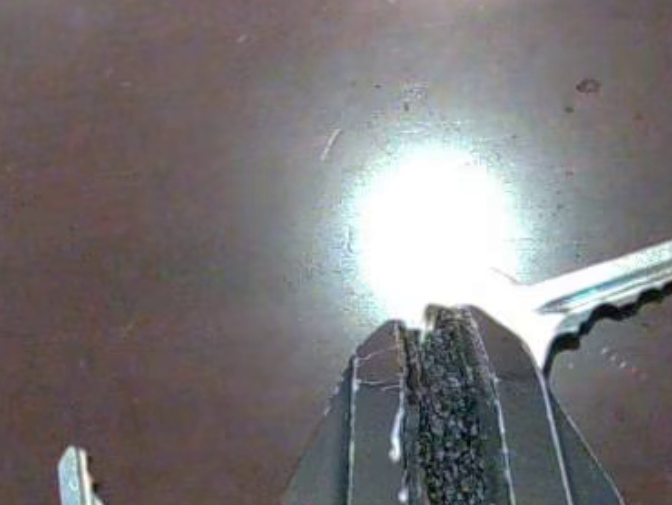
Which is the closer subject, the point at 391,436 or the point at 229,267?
the point at 391,436

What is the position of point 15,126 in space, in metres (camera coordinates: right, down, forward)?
(-0.069, -0.027, 0.162)

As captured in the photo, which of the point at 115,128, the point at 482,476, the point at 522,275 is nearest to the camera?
the point at 482,476

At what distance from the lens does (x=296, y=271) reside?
129mm

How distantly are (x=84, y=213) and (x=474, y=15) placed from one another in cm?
8.5

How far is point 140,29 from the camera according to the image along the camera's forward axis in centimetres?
16.7

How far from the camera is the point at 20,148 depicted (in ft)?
0.521

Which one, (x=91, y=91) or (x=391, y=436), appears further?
(x=91, y=91)

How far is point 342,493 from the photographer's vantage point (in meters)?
0.074

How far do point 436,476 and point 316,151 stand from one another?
7.9 centimetres

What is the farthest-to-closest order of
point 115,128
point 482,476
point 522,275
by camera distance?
point 115,128
point 522,275
point 482,476

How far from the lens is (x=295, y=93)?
0.148 metres

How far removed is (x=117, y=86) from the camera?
6.31 inches

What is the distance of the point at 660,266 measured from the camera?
11.4cm

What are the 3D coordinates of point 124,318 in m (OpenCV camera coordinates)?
(-0.037, 0.012, 0.132)

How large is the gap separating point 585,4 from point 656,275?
0.188 feet

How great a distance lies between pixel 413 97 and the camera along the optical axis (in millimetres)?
142

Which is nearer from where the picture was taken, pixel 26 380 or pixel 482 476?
pixel 482 476

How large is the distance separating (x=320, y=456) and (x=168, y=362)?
5.1 centimetres

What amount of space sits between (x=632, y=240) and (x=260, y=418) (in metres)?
0.065

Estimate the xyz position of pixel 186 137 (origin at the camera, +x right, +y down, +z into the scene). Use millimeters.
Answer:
(-30, -23, 149)

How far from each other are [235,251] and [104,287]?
2.5 centimetres

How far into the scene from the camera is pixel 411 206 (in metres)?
0.131
